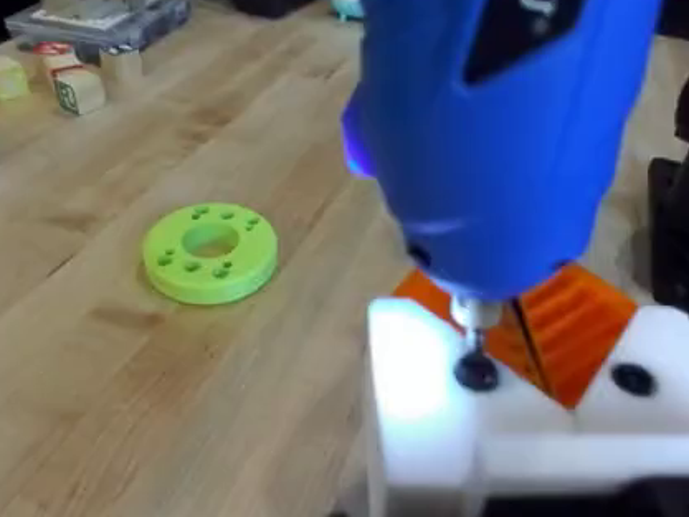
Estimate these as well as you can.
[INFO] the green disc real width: 0.086m
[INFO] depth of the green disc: 0.416m
